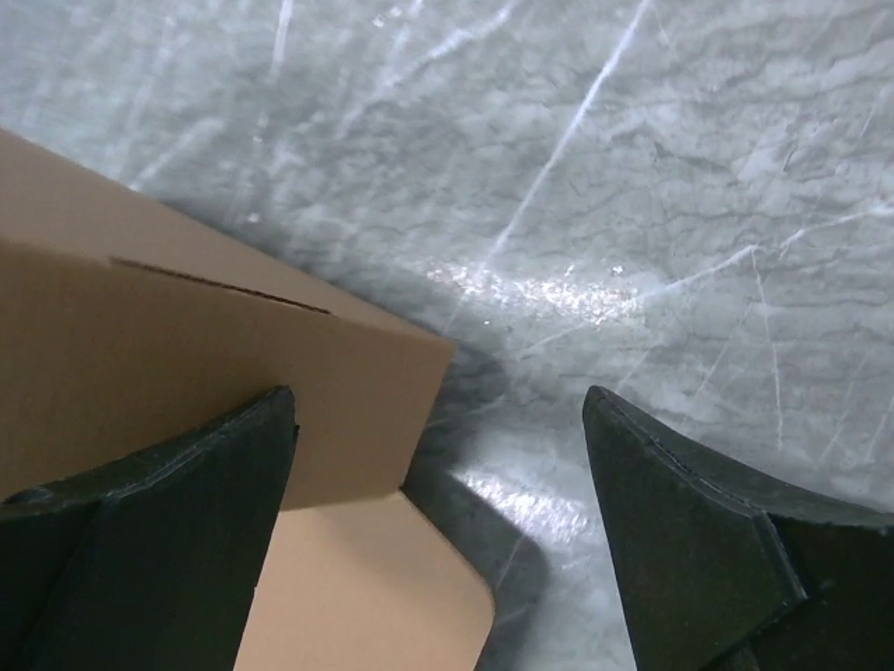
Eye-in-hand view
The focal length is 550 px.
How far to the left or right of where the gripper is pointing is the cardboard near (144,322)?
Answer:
5.8 centimetres to the left
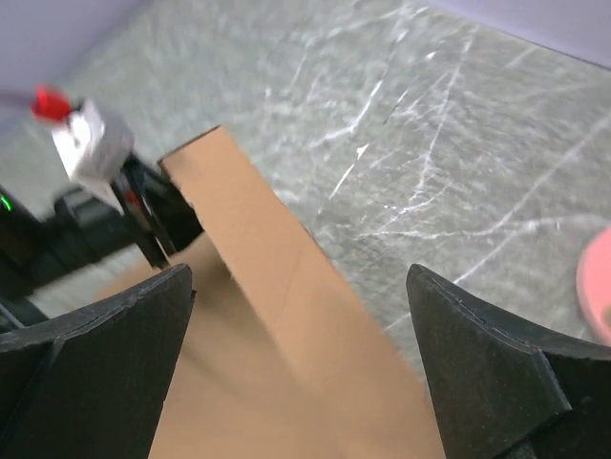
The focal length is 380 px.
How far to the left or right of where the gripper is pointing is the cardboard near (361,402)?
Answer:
3.4 centimetres to the right
